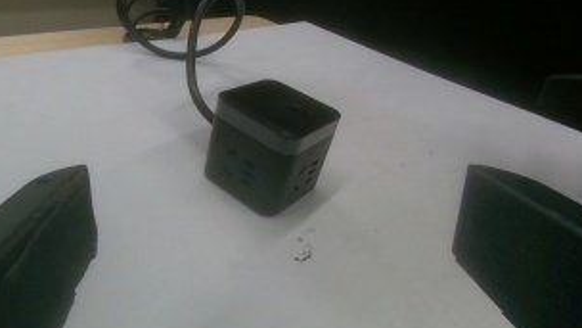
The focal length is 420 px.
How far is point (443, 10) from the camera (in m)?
0.671
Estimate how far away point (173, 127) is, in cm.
31.4
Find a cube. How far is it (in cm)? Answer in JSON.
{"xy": [268, 144], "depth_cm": 22.5}
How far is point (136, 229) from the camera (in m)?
0.220
